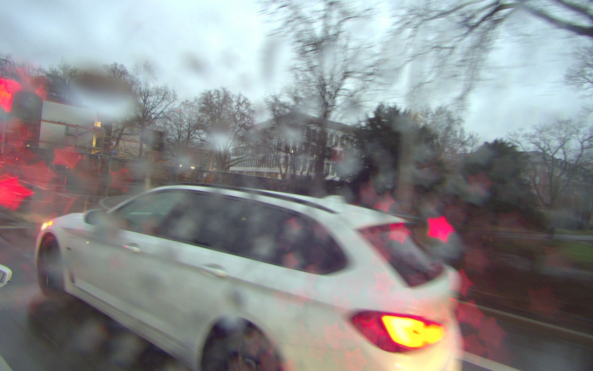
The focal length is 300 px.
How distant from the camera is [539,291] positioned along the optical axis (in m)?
5.65

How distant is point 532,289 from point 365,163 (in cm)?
2176

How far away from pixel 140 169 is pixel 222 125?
26727mm

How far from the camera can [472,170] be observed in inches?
1482

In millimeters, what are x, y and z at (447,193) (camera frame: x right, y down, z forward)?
(12584, -47, 25707)

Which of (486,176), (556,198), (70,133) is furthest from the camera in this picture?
(556,198)

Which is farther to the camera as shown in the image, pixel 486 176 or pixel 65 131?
pixel 65 131

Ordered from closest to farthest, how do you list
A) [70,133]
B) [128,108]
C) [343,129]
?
1. [343,129]
2. [128,108]
3. [70,133]

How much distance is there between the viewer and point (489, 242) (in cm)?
570

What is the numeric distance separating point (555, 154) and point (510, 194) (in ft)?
119

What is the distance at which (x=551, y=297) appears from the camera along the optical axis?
18.4 feet

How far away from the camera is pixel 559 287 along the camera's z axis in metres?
5.35

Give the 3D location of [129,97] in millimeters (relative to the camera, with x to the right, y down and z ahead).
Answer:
(-16603, -9118, 30056)

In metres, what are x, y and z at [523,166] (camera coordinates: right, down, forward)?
(25.70, -3.01, 34.77)

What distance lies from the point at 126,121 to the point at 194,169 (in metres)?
8.32

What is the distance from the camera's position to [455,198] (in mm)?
25098

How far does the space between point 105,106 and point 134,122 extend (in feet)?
128

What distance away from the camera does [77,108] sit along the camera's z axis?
145 ft

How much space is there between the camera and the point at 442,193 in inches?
1023

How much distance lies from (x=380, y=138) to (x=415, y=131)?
19.4m

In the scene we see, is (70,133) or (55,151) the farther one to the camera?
(70,133)

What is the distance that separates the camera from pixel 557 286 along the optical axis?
618 cm

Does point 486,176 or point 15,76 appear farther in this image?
point 15,76
